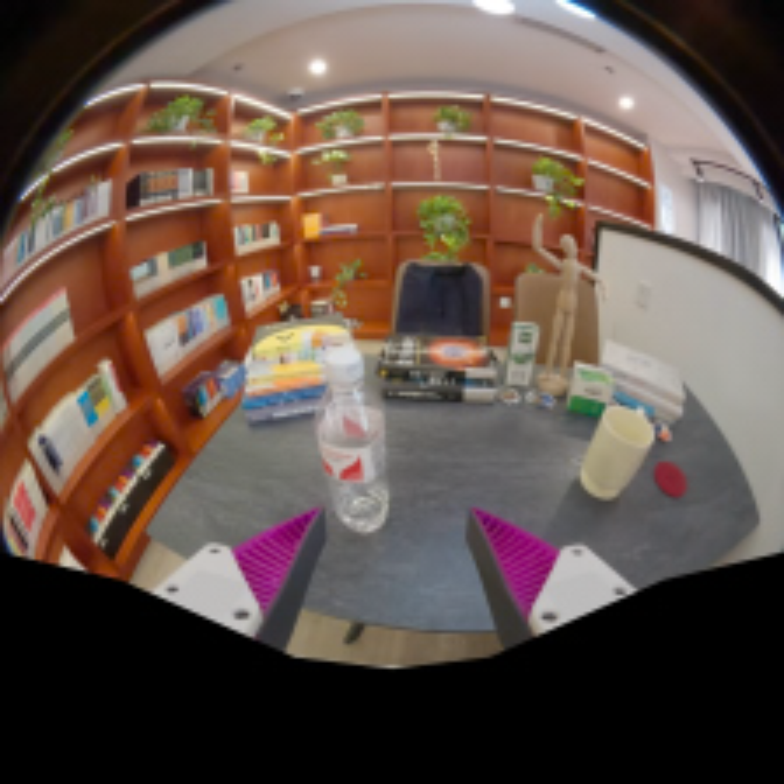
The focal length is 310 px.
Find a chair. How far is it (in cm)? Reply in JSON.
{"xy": [442, 302], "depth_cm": 114.9}
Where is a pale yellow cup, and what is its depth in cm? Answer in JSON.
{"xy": [617, 453], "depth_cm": 30.3}
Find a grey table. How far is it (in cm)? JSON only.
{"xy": [439, 526], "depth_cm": 34.8}
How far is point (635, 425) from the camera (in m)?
0.335
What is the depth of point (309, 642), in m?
0.681
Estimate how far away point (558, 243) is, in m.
2.114
